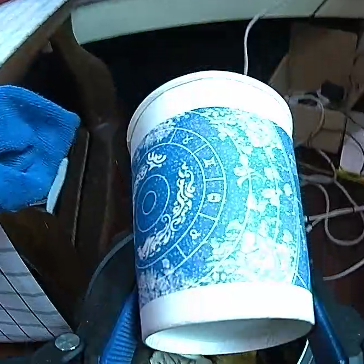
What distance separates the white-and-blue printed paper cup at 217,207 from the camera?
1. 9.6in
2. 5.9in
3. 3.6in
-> 3. 3.6in
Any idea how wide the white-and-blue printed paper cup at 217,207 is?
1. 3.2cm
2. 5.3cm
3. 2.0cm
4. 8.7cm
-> 2. 5.3cm
